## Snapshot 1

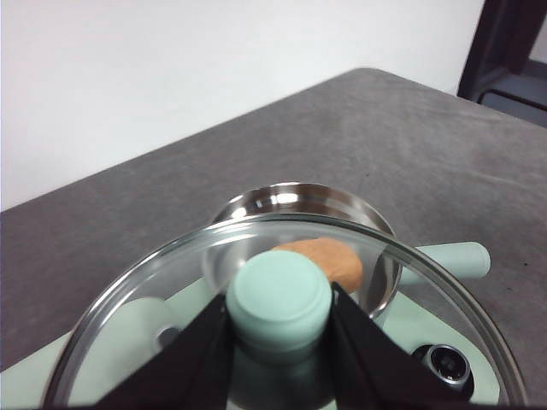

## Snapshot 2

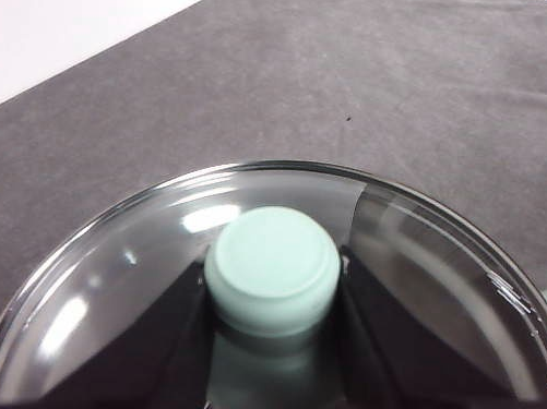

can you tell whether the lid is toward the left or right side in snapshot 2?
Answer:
Right.
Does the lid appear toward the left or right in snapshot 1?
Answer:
Left.
